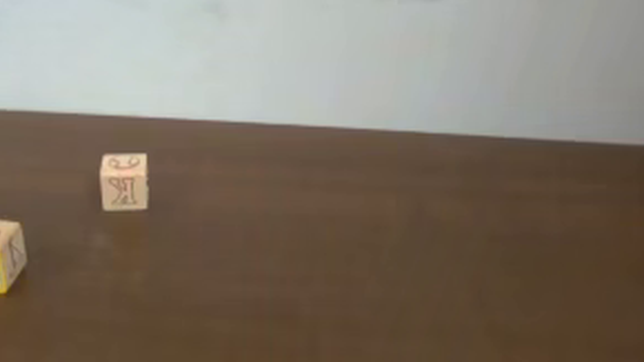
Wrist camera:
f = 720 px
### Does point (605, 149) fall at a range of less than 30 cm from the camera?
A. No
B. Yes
A

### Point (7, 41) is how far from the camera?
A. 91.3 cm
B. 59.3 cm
B

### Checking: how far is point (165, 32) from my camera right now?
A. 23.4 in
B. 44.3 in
A

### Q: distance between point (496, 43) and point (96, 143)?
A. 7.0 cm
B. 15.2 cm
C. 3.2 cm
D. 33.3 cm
D

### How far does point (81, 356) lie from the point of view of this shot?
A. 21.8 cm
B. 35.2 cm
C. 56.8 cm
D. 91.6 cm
B

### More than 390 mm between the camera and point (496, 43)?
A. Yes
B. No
A

